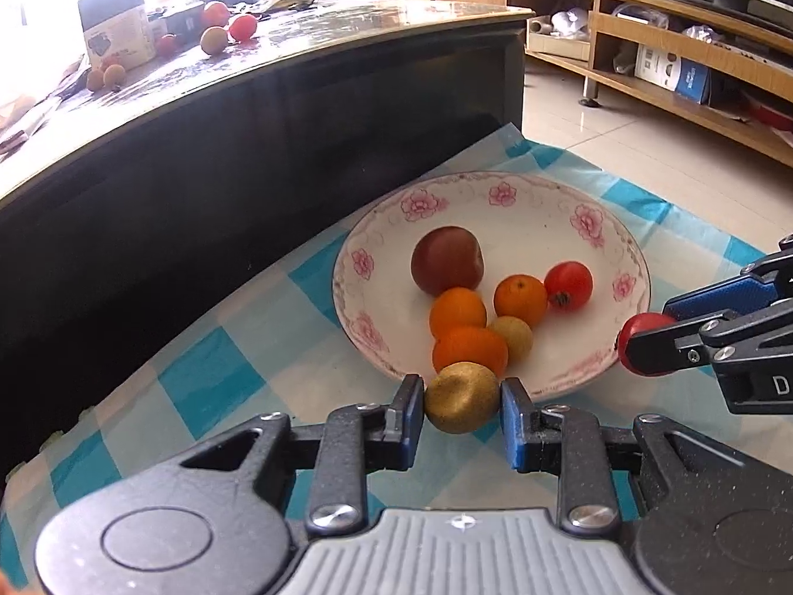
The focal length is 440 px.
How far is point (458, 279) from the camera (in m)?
0.244
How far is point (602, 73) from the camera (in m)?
1.121
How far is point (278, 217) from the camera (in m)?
0.277
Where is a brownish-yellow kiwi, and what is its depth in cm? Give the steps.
Location: (461, 397)
Endpoints: (462, 362), (462, 433)
Size in pixels = 433 - 362 = 71 px
Real size ≈ 2.4 cm
Depth = focal length · real size / size in pixels = 440 · 2.4 / 71 = 14.9 cm
